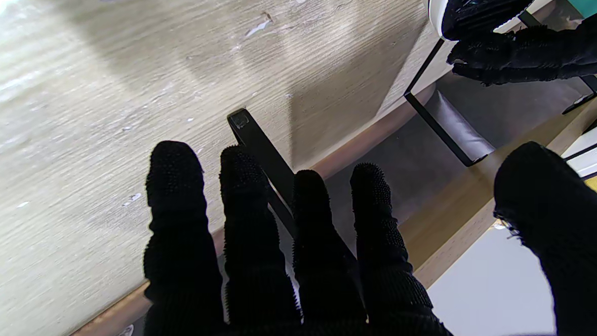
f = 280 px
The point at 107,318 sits 0.387 m from the camera.
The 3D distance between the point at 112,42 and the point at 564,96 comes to 0.706 m.
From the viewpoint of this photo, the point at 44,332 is 0.319 m away.
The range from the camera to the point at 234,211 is 0.106 m.
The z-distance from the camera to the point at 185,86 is 0.146 m.
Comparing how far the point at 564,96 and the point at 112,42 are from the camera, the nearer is the point at 112,42.
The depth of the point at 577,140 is 0.213 m.
